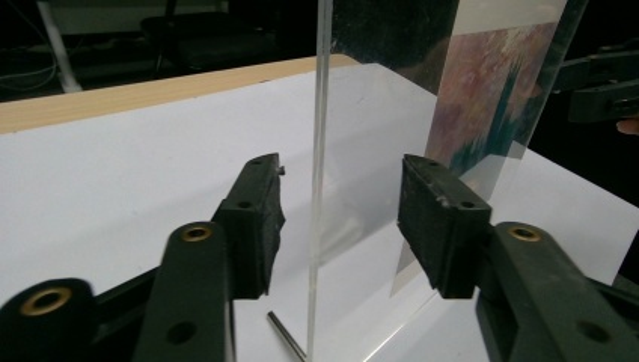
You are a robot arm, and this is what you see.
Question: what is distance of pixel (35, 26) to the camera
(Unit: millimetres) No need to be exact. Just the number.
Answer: 1435

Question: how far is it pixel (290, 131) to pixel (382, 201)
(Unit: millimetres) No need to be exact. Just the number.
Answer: 308

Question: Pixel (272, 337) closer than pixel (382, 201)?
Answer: no

